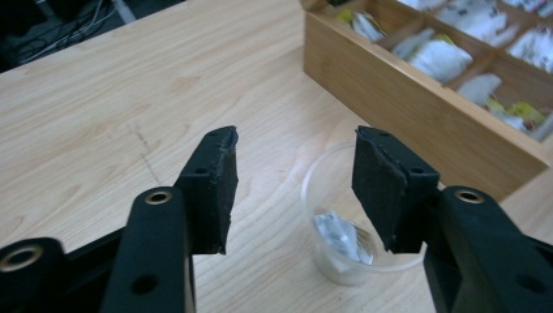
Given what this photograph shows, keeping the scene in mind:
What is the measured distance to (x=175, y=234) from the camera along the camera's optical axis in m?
0.061

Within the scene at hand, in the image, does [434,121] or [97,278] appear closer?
[97,278]

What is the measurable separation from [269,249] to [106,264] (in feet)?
0.547

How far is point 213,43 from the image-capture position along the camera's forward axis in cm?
38.1

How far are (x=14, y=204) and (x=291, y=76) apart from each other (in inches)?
11.91

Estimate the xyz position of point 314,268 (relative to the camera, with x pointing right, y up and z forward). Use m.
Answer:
(0.029, -0.083, 0.212)

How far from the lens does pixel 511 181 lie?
0.621 feet

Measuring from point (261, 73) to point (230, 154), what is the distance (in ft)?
0.859

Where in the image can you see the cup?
(339,215)

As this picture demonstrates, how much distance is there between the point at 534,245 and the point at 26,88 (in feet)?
1.578

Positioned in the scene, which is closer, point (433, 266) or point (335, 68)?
point (433, 266)

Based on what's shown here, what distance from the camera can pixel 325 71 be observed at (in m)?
0.300

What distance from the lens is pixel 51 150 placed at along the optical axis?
0.958 ft

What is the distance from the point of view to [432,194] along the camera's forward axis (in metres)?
0.078

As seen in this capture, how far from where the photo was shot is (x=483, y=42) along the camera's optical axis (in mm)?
233

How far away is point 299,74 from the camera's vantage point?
1.097 feet

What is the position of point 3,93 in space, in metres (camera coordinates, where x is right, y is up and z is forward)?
(-0.338, 0.079, 0.349)

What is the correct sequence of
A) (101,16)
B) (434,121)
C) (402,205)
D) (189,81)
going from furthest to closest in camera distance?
1. (101,16)
2. (189,81)
3. (434,121)
4. (402,205)
